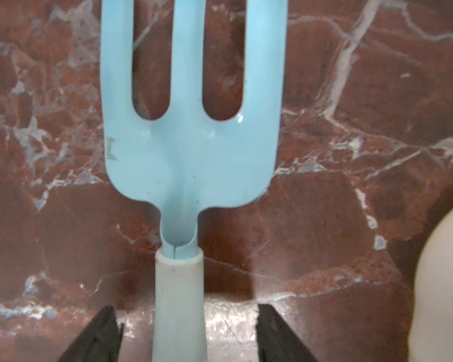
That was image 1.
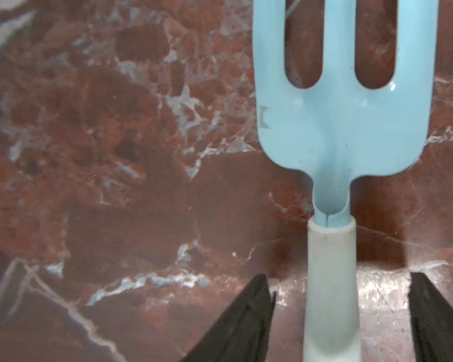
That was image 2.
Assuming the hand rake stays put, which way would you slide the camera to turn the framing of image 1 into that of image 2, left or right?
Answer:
Left
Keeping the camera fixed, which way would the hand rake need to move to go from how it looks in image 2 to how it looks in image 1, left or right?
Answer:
Left
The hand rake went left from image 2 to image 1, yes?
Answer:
Yes
